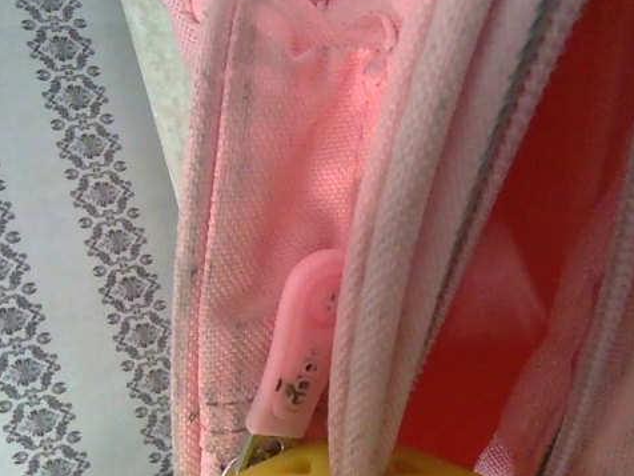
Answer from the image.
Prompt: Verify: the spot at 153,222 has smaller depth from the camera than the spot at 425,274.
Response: no

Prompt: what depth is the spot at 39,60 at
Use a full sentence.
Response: From the viewpoint of this photo, the spot at 39,60 is 63.4 cm away.

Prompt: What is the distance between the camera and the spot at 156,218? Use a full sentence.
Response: Seen from the camera, the spot at 156,218 lies at a depth of 67.0 cm.

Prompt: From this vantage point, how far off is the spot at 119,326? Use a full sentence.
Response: From the lens, the spot at 119,326 is about 63.6 cm away.

